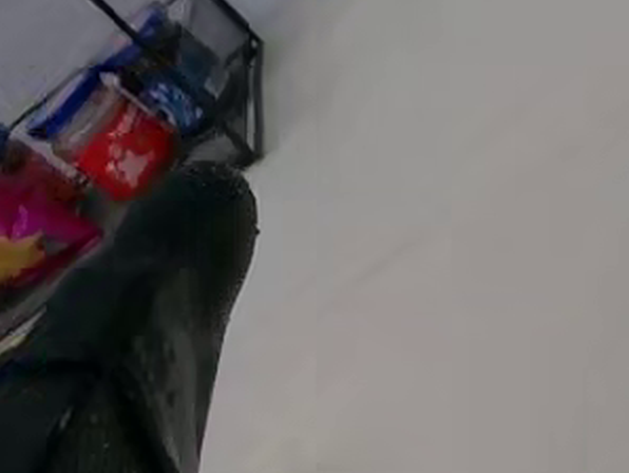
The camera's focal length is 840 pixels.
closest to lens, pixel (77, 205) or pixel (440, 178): pixel (440, 178)
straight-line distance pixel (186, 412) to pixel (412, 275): 24.3 centimeters
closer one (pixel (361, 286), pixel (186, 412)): pixel (186, 412)
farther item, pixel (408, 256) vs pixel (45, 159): pixel (45, 159)
